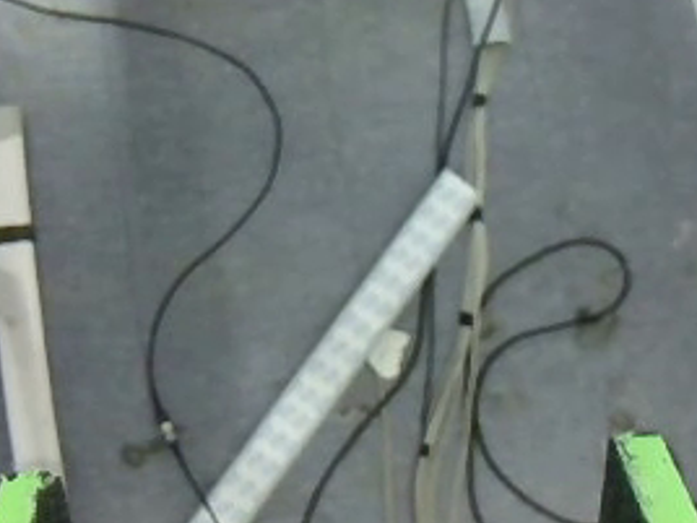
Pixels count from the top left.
Q: I'd like the distance from the camera to point column 477, row 480. Use m. Format: JSON
A: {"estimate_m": 1.24}
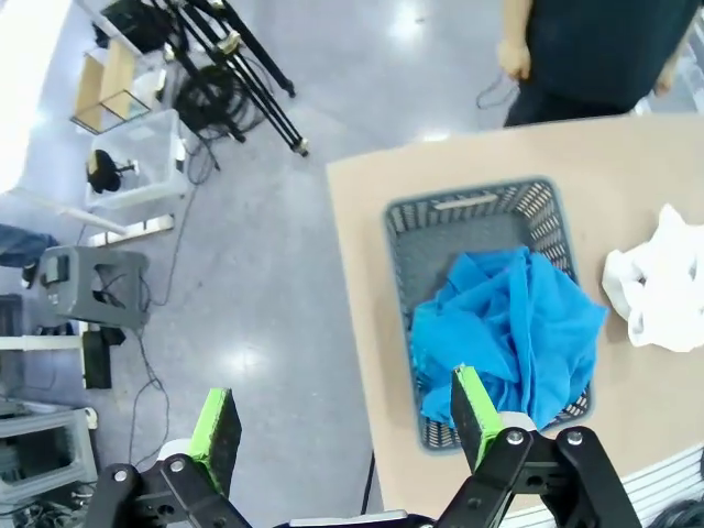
Q: I'd like the distance from the camera to point column 323, row 84. Use m. Format: JSON
A: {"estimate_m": 1.61}
